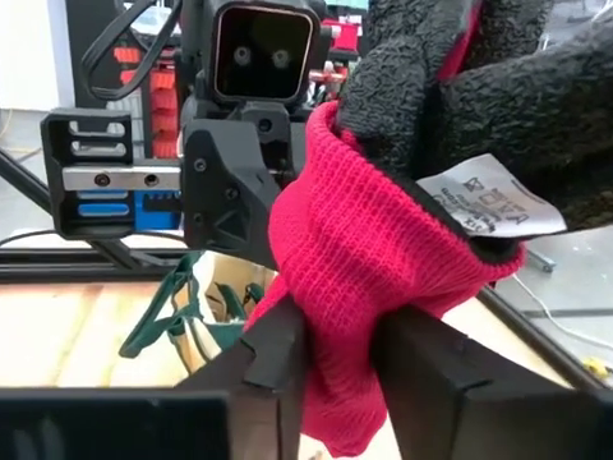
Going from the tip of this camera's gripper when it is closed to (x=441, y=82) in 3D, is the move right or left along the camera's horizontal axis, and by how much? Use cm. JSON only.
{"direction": "right", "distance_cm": 2.0}

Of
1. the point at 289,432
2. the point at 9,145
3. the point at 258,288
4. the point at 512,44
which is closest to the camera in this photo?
the point at 289,432

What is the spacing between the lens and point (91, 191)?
0.577 feet

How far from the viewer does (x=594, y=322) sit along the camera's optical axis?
2.23 m

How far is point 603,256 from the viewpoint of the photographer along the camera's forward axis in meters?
3.12

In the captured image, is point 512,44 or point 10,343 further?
point 10,343

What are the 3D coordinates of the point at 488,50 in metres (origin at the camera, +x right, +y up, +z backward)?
(0.043, 0.042, -0.098)

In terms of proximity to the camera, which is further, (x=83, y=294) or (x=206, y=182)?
(x=83, y=294)

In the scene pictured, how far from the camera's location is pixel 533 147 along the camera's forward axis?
0.269 ft

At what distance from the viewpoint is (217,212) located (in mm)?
181

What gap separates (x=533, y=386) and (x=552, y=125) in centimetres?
5.0

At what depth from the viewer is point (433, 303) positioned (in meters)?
0.09

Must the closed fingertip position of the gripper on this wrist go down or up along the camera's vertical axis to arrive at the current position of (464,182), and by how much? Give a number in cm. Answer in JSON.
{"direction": "up", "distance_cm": 2.9}

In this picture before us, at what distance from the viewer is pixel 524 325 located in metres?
0.54

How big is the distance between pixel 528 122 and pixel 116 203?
0.17 metres

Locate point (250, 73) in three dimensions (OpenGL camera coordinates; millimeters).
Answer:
(-27, 74, -196)

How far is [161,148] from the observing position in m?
2.46

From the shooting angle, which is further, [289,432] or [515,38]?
[515,38]

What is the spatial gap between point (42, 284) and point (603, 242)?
4009mm

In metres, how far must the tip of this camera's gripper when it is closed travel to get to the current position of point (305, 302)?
0.03

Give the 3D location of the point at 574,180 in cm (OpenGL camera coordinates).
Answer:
(5.6, 1.0, -8.7)

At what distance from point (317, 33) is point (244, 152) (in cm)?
7.1

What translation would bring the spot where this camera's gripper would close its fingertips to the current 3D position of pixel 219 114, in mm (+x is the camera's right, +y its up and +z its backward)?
(-51, 76, -92)

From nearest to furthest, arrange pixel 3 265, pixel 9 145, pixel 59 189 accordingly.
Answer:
pixel 59 189 → pixel 3 265 → pixel 9 145

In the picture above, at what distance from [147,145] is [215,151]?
2482mm

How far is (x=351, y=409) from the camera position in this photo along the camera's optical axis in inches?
3.80
